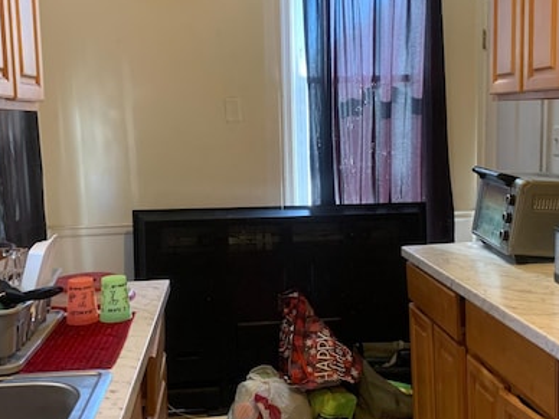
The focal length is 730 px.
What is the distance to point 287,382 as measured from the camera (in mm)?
3095

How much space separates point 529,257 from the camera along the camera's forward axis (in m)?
2.30

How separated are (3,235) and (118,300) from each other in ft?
4.34

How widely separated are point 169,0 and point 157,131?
1.98 feet

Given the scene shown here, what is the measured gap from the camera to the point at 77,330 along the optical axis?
1.76m

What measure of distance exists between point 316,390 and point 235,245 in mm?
751

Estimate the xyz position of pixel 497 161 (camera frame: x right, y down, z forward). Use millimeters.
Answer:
(1041, -227, 3464)

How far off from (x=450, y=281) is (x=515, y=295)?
0.31 m

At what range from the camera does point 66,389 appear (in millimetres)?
1377

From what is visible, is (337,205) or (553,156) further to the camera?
(337,205)

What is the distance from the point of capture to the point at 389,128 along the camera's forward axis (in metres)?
3.52

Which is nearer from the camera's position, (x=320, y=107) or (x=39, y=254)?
(x=39, y=254)

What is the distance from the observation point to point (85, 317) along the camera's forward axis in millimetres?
1812

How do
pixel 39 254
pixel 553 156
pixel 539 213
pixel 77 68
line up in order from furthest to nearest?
1. pixel 77 68
2. pixel 553 156
3. pixel 539 213
4. pixel 39 254

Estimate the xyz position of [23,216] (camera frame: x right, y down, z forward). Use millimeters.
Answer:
(-1101, 32, 3206)

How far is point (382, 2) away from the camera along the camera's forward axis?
11.3 ft

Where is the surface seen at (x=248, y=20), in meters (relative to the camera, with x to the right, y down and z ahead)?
(-0.14, -0.89, 3.47)

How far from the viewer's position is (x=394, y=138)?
139 inches

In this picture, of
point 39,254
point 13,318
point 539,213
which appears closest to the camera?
point 13,318

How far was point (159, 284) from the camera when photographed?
2264 millimetres

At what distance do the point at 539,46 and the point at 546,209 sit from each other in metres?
0.51

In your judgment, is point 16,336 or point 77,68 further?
point 77,68

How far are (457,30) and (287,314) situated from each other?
5.29 feet
